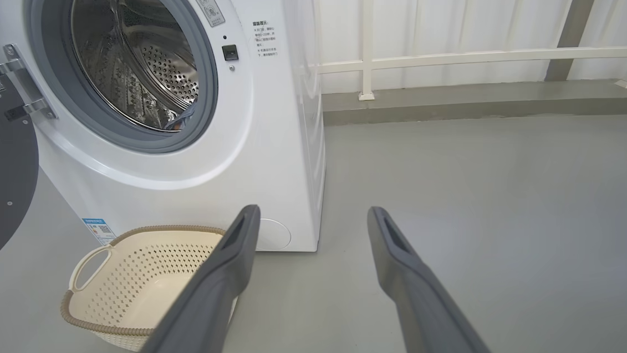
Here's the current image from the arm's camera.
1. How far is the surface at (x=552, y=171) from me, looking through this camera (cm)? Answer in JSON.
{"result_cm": 79.7}
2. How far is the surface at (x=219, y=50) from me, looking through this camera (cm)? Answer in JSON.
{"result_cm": 39.3}
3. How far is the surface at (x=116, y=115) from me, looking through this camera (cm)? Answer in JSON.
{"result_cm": 52.8}
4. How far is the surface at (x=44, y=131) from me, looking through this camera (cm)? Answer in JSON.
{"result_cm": 47.7}
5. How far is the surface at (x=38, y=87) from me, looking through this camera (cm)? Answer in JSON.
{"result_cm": 43.7}
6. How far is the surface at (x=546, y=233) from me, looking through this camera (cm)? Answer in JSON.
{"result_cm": 61.5}
